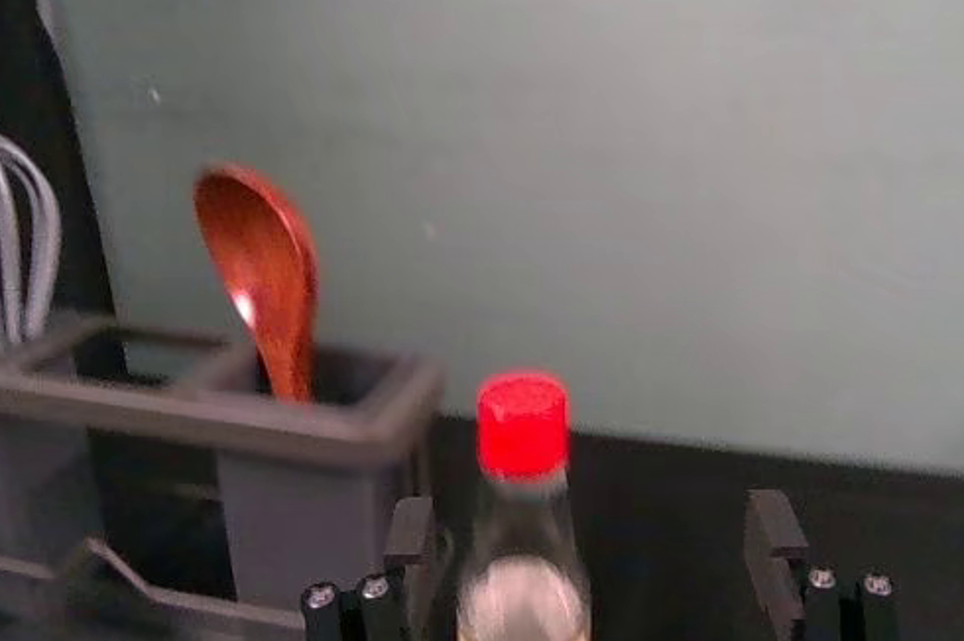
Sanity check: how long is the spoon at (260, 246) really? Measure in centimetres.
7.8 cm

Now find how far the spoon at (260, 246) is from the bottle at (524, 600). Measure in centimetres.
15.7 cm

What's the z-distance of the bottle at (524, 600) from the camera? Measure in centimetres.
25.3 cm

